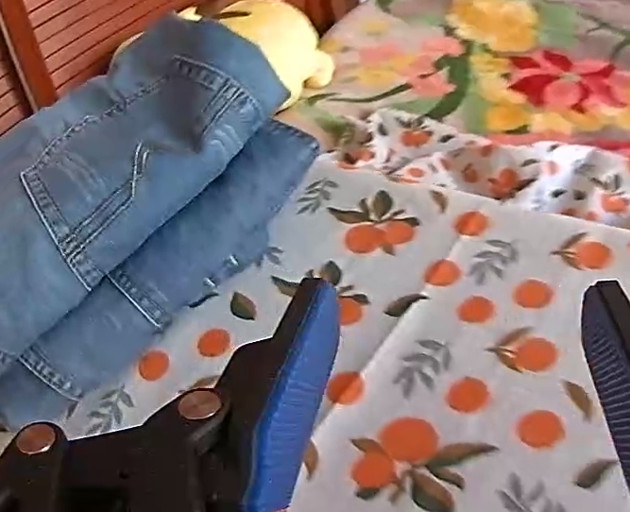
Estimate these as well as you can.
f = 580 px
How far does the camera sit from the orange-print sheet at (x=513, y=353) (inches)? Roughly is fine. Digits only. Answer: 12
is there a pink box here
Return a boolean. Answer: False
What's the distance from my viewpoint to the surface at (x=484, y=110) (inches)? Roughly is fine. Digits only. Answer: 34
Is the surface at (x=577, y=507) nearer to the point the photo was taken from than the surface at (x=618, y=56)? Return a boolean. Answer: True
